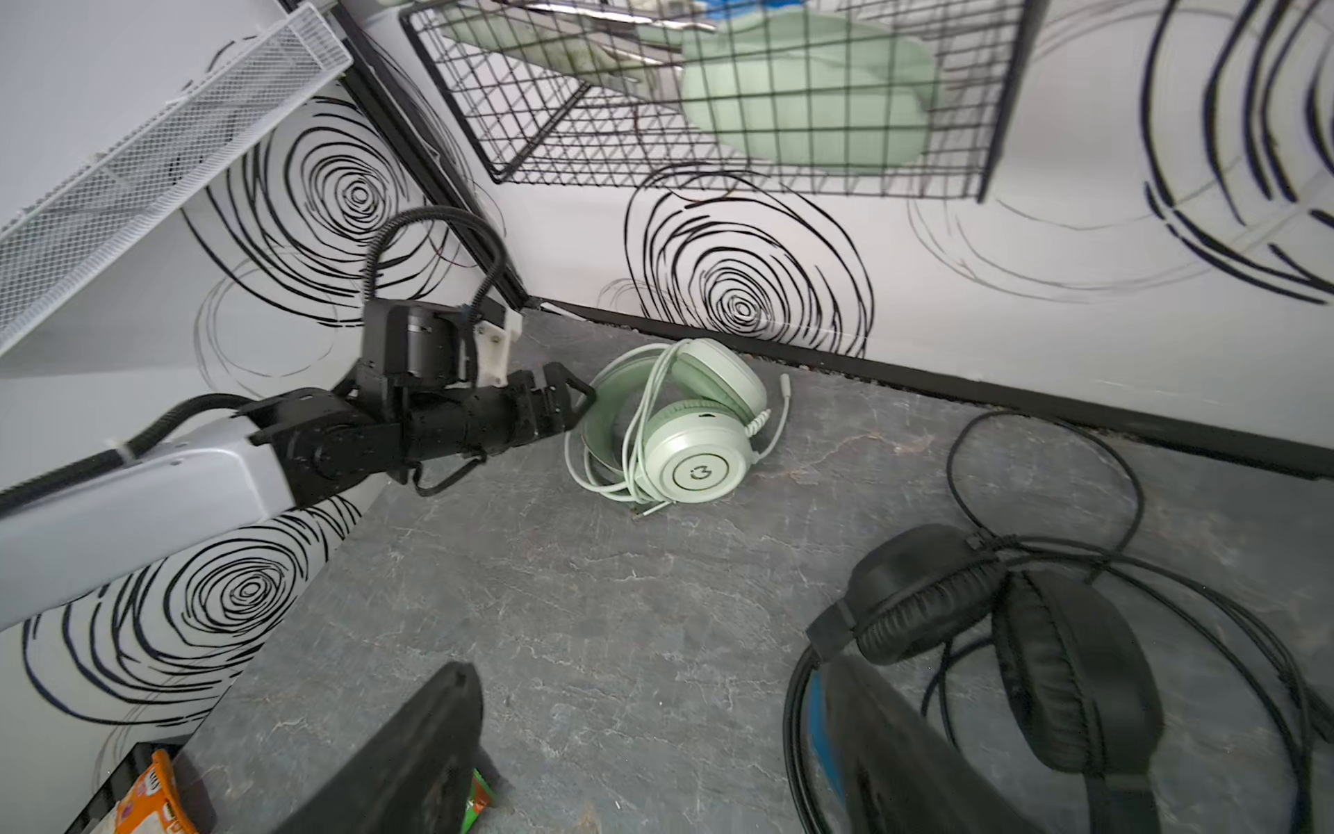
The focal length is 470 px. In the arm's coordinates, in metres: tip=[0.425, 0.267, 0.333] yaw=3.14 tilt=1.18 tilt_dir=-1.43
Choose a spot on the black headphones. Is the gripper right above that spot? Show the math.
Black headphones: at (933, 580)
Where the gripper would land: (796, 779)
Gap right in the picture ≈ 0.106 m
Gap up in the picture ≈ 0.082 m
Picture right, in the arm's axes = (cos(yaw), sin(yaw)) = (cos(3.14), sin(3.14)) = (-1.000, 0.002)
Picture up, in the arm's axes = (-sin(yaw), cos(yaw)) = (-0.002, -1.000)
Move = gap right × picture right + gap up × picture up = 0.106 × (-1.000, 0.002) + 0.082 × (-0.002, -1.000) = (-0.106, -0.082) m
New position = tip + move = (0.425, 0.267) + (-0.106, -0.082) = (0.319, 0.185) m
Length of the move = √((-0.106)² + (-0.082)²) = 0.134 m
Lined up (within 0.02 m)? 0.134 ≥ 0.02, so no
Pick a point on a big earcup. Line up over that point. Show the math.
Big earcup: at (1077, 675)
Where the gripper would land: (796, 779)
Gap right in the picture ≈ 0.153 m
Gap up in the picture ≈ 0.030 m
Picture right, in the arm's axes = (cos(yaw), sin(yaw)) = (cos(3.14), sin(3.14)) = (-1.000, 0.002)
Picture up, in the arm's axes = (-sin(yaw), cos(yaw)) = (-0.002, -1.000)
Move = gap right × picture right + gap up × picture up = 0.153 × (-1.000, 0.002) + 0.030 × (-0.002, -1.000) = (-0.153, -0.030) m
New position = tip + move = (0.425, 0.267) + (-0.153, -0.030) = (0.272, 0.237) m
Length of the move = √((-0.153)² + (-0.030)²) = 0.156 m
Lined up before the move (within 0.02 m)? 0.156 ≥ 0.02, so no
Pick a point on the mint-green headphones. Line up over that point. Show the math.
Mint-green headphones: at (683, 459)
Where the gripper would land: (796, 779)
Gap right in the picture ≈ -0.046 m
Gap up in the picture ≈ 0.208 m
Picture right, in the arm's axes = (cos(yaw), sin(yaw)) = (cos(3.14), sin(3.14)) = (-1.000, 0.002)
Picture up, in the arm's axes = (-sin(yaw), cos(yaw)) = (-0.002, -1.000)
Move = gap right × picture right + gap up × picture up = -0.046 × (-1.000, 0.002) + 0.208 × (-0.002, -1.000) = (0.046, -0.208) m
New position = tip + move = (0.425, 0.267) + (0.046, -0.208) = (0.471, 0.059) m
Length of the move = √(0.046² + (-0.208)²) = 0.213 m
Lined up before the move (within 0.02 m)? 0.213 ≥ 0.02, so no
